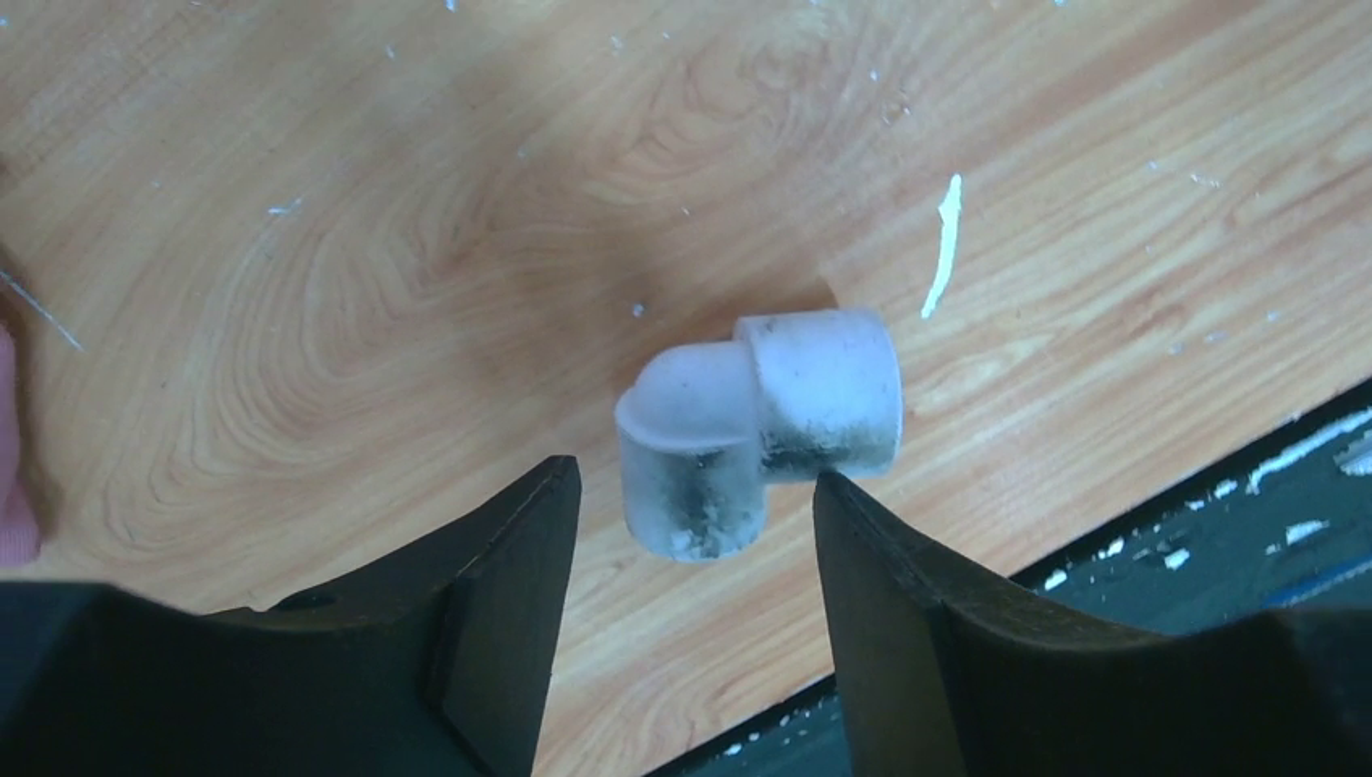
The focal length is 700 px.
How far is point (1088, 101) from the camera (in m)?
0.153
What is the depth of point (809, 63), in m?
0.141
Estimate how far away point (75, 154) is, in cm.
13.0
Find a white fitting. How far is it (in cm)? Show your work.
Position in the image: (764, 408)
Endpoints: (623, 485), (898, 368)
Size in the image = √((898 − 623)² + (485 − 368)²) = 299 px
True size ≈ 6.2 cm
Depth = focal length × true size / size in the image = 700 × 6.2 / 299 = 14.5 cm
